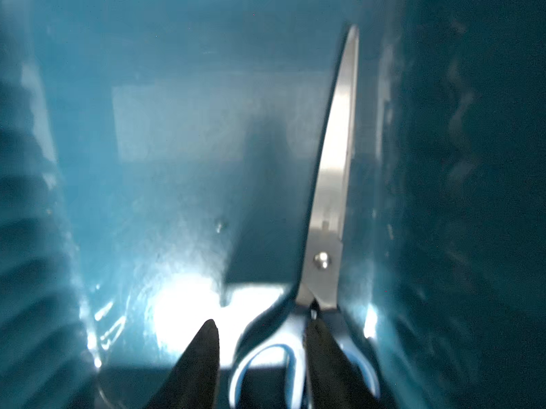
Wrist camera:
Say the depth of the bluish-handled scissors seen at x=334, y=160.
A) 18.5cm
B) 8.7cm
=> B
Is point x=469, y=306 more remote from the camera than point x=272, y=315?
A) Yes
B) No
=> B
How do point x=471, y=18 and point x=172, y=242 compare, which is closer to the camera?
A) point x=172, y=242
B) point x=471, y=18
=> B
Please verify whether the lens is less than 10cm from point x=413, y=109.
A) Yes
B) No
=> A
